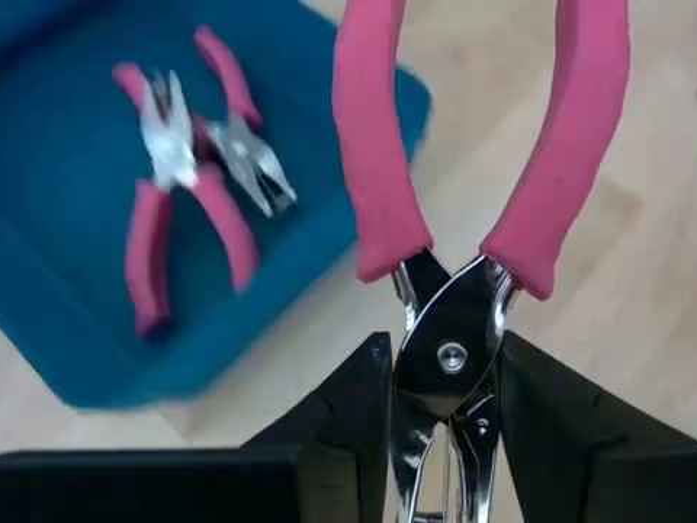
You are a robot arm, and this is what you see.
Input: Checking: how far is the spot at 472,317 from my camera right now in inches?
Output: Approx. 3.8 inches.
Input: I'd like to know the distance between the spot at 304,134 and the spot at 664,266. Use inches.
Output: Approx. 8.3 inches.
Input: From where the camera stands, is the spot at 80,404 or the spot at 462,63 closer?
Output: The spot at 80,404.
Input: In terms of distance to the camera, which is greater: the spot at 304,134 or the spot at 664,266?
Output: The spot at 304,134.
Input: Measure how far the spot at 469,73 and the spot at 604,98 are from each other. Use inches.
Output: Approx. 8.6 inches.
